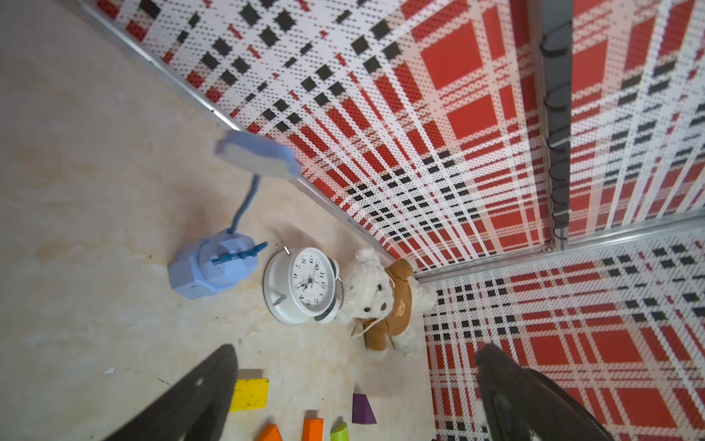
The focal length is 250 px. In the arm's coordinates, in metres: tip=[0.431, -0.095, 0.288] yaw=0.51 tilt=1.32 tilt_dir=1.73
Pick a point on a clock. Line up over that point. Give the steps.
Clock: pixel (302, 280)
Going straight down, the gripper lands at: (114, 401)
Gap right in the image ≈ 0.153 m
Gap up in the image ≈ 0.150 m
Image right, in the arm's axes = (cos(yaw), sin(yaw)) = (cos(0.51), sin(0.51)) = (0.873, 0.488)
Image up, in the arm's axes = (-sin(yaw), cos(yaw)) = (-0.488, 0.873)
Move = gap right × image right + gap up × image up = 0.153 × (0.873, 0.488) + 0.150 × (-0.488, 0.873) = (0.060, 0.206) m
Target = tip + move = (0.431, -0.095) + (0.060, 0.206) = (0.491, 0.111) m
Length of the move = √(0.060² + 0.206²) = 0.215 m
Lined up before the move (within 0.02 m)? 0.215 ≥ 0.02, so no
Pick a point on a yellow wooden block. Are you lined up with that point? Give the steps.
Yellow wooden block: pixel (250, 394)
Going straight down, the gripper lands at: (114, 401)
Gap right in the image ≈ 0.127 m
Gap up in the image ≈ 0.012 m
Image right, in the arm's axes = (cos(yaw), sin(yaw)) = (cos(0.51), sin(0.51)) = (0.873, 0.488)
Image up, in the arm's axes = (-sin(yaw), cos(yaw)) = (-0.488, 0.873)
Move = gap right × image right + gap up × image up = 0.127 × (0.873, 0.488) + 0.012 × (-0.488, 0.873) = (0.105, 0.072) m
Target = tip + move = (0.431, -0.095) + (0.105, 0.072) = (0.536, -0.023) m
Length of the move = √(0.105² + 0.072²) = 0.127 m
Lined up (within 0.02 m)? 0.127 ≥ 0.02, so no
